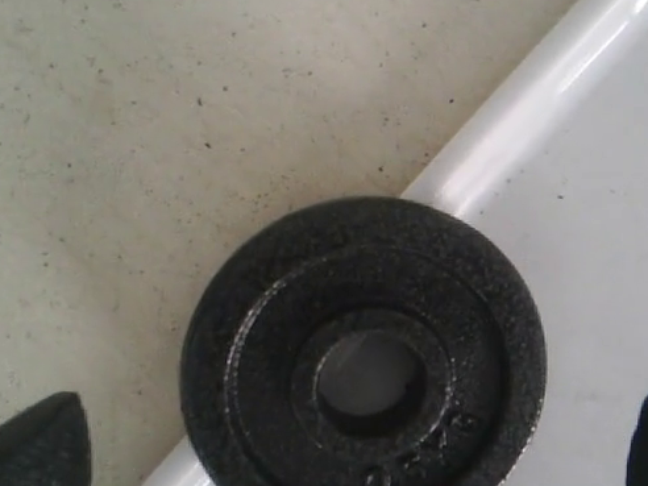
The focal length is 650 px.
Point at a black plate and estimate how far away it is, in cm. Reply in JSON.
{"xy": [364, 374], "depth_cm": 17.3}
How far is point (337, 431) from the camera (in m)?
0.159
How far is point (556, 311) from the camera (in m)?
0.183
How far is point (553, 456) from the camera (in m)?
0.185
